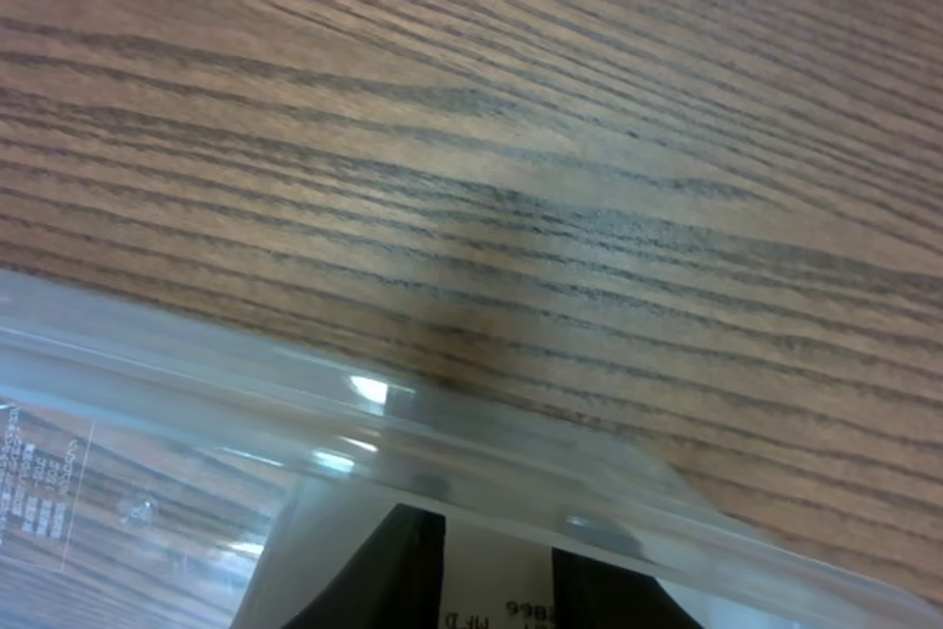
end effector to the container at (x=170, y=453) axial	6 cm
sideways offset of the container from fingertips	left 10 cm
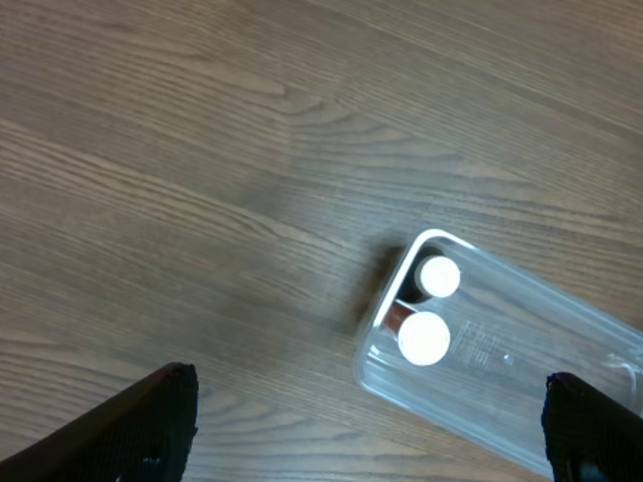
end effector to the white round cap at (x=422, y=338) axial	17 cm
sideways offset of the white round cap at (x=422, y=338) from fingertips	right 3 cm
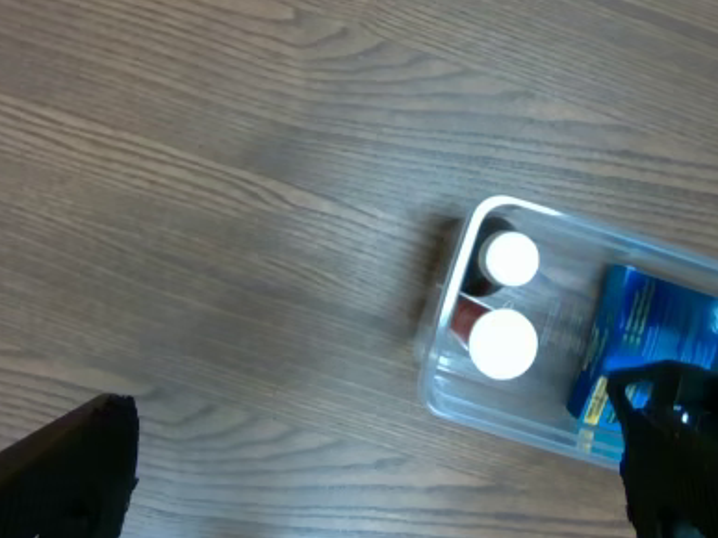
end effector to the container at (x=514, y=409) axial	26 cm
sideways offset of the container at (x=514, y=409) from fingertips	right 10 cm
